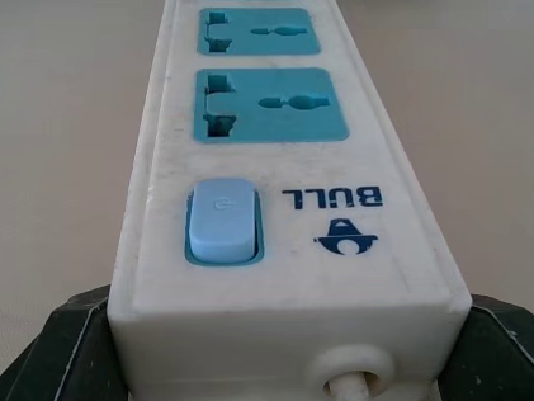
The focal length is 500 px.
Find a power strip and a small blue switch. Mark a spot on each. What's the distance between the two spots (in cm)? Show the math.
Power strip: at (286, 264), depth ≈ 8.1 cm
Small blue switch: at (223, 202), depth ≈ 8.5 cm
Offset in the image plane ≈ 1.5 cm
Depth offset = 8.5 − 8.1 = 0.4 cm
Total distance = √(offset in the image plane² + depth offset²) = √(1.5² + 0.4²) = 1.6 cm
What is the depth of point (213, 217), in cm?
8.3
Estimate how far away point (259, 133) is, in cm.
10.3
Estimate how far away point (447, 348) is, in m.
0.08
